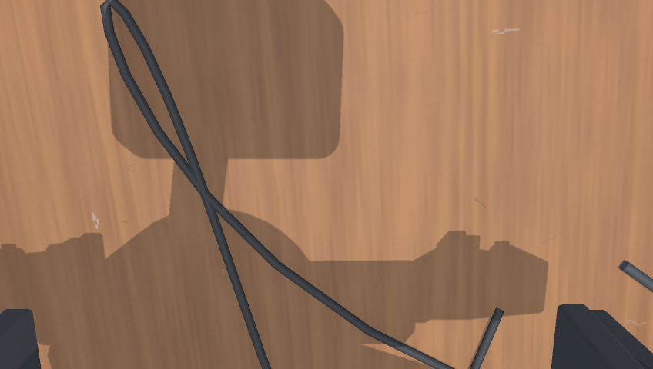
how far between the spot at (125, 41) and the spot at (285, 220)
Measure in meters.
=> ~0.074 m
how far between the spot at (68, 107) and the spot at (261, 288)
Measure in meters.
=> ~0.084 m
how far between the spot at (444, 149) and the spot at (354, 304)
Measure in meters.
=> ~0.060 m
